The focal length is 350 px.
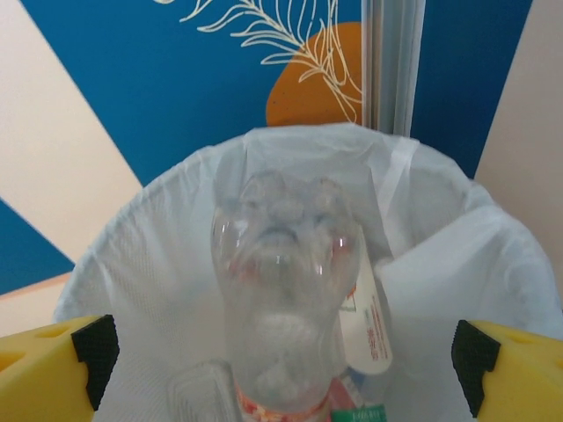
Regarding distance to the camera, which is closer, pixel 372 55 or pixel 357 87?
pixel 372 55

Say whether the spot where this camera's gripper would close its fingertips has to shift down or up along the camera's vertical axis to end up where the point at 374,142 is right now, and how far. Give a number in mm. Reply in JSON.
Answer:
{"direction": "up", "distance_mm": 82}

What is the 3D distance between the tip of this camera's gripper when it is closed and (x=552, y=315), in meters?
0.129

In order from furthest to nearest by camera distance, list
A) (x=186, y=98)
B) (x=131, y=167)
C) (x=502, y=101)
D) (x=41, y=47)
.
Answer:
(x=131, y=167) > (x=186, y=98) > (x=41, y=47) > (x=502, y=101)

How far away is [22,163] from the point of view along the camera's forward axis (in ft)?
1.022

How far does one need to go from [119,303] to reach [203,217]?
0.304ft

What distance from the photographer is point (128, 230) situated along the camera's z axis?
0.823 ft

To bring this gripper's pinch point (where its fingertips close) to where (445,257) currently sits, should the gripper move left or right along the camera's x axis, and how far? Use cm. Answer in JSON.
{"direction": "right", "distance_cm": 9.7}

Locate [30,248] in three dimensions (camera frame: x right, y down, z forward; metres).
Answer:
(-0.276, 0.041, 0.379)

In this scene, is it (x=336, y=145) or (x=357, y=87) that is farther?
(x=357, y=87)

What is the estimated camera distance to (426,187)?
0.227 m

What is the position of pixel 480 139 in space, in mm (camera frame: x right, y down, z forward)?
(155, -55, 264)

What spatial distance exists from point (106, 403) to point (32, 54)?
251 millimetres

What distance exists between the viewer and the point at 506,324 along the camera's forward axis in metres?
0.168

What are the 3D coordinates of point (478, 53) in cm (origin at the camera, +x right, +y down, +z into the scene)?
(13.7, -10.9, 23.6)

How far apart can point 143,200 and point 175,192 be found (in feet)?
0.081

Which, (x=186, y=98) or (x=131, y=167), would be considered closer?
(x=186, y=98)

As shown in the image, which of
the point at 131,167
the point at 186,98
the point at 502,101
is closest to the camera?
the point at 502,101

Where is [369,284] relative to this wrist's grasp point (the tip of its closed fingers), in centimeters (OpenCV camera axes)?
(7.0, 2.4, 17.8)

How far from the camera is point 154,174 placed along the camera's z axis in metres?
0.360

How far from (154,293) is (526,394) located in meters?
0.253

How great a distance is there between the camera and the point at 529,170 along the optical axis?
0.228 meters

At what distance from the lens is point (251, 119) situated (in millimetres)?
347

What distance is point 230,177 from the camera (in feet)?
0.938

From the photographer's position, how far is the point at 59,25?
0.249m

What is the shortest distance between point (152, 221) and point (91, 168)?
12.1 cm
